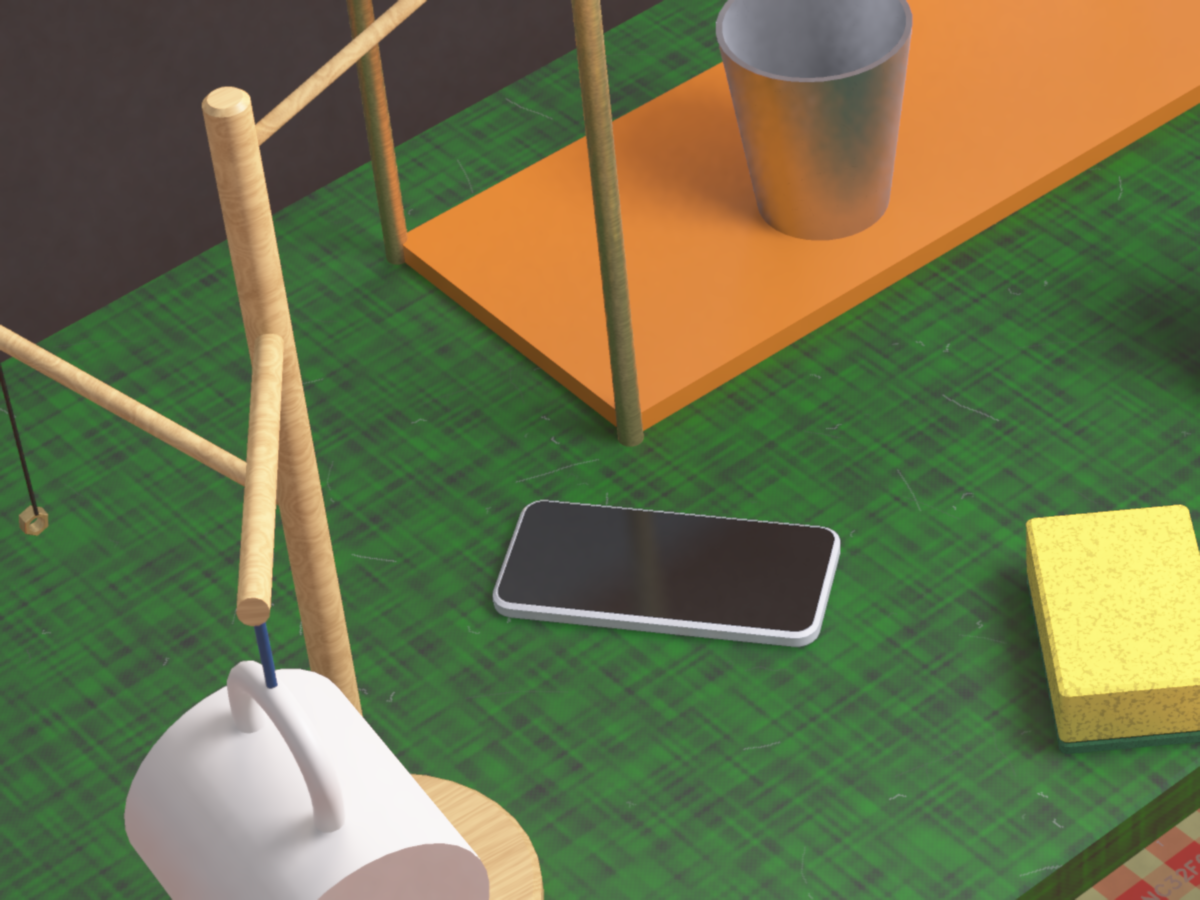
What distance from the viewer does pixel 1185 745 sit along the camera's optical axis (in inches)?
57.58

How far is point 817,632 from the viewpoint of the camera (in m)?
1.522

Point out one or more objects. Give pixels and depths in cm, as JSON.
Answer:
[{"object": "nut", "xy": [37, 525], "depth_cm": 136.6}, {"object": "mug", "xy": [290, 803], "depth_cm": 112.0}]

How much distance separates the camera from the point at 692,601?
153.6 centimetres

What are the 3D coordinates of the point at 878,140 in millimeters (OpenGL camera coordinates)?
(128, 142, -1670)

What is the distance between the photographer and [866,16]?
1.695 meters

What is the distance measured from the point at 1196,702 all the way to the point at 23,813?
479mm

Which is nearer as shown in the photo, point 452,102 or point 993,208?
point 993,208

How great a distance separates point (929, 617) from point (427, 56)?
864 mm

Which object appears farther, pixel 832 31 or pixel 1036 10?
pixel 1036 10

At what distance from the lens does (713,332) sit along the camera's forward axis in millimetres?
1662

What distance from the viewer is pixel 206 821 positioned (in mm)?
1130

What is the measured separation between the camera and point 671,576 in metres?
1.548

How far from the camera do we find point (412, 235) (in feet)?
5.689

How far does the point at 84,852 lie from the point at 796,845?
0.288m

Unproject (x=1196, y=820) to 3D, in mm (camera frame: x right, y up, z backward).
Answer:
(427, -265, -2598)

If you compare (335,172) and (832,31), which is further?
(335,172)

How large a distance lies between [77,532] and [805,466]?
325 mm
